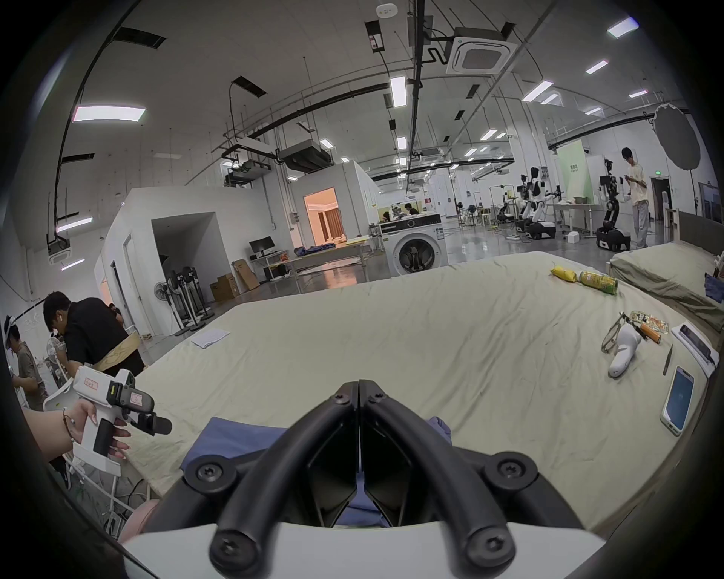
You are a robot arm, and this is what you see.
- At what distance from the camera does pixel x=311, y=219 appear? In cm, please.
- around 703.2 cm
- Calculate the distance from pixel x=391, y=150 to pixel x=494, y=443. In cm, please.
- around 967.9 cm
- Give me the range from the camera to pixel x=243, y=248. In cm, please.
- around 544.8 cm
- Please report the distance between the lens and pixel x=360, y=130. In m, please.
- around 7.285 m
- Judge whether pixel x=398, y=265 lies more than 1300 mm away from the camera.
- yes
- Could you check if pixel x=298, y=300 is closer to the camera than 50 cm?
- no
